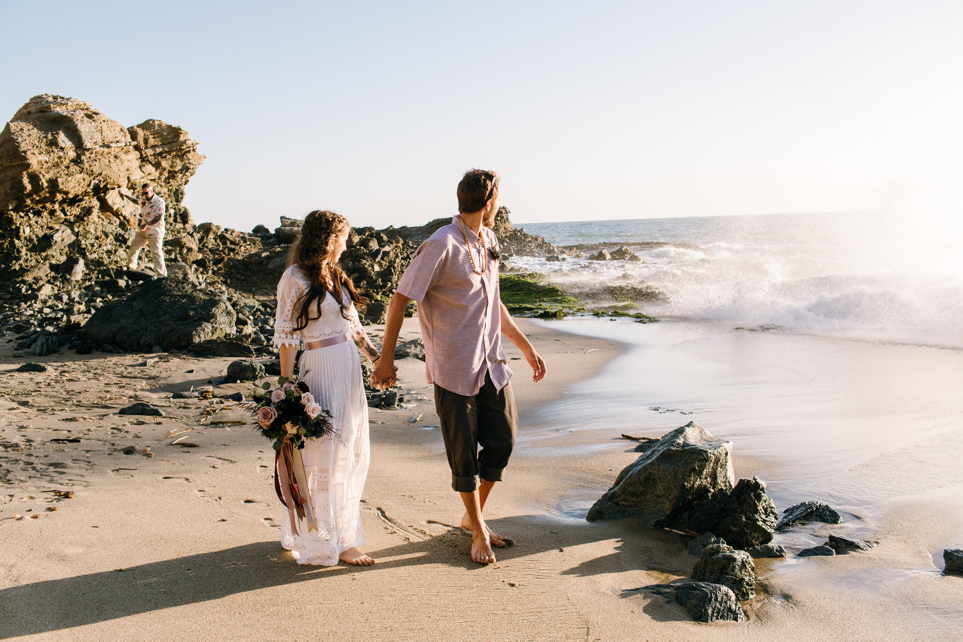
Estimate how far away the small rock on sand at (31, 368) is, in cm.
752.3
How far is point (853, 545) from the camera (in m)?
3.73
